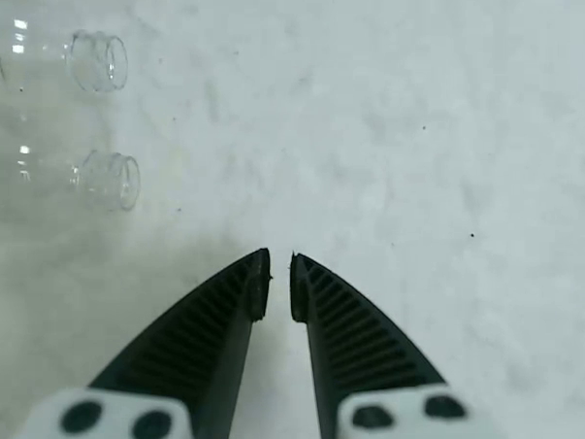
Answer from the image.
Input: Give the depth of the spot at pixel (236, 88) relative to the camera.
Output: 17cm
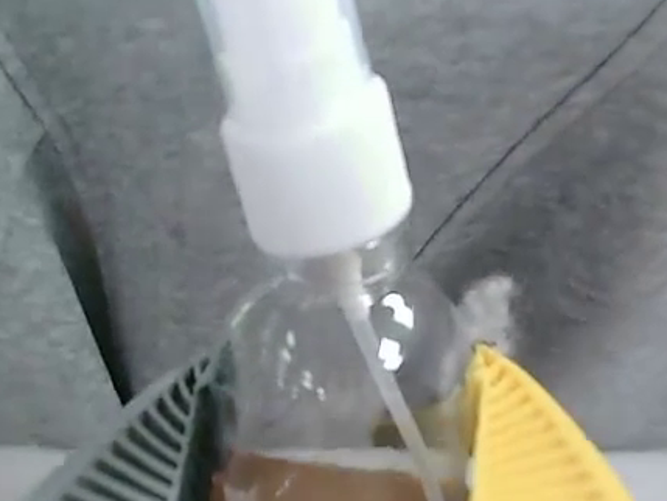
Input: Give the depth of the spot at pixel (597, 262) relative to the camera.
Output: 22cm
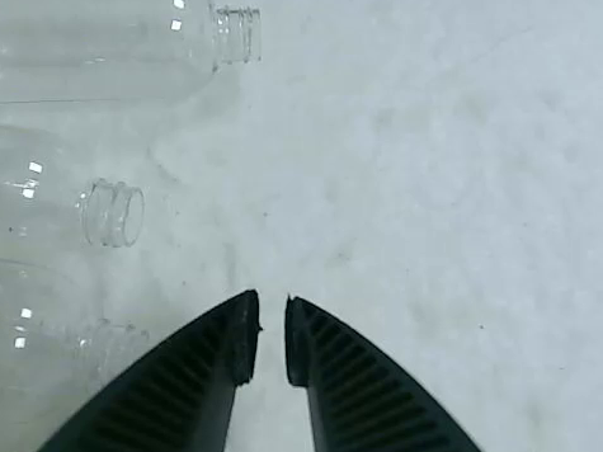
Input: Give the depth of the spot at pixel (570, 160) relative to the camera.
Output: 22cm
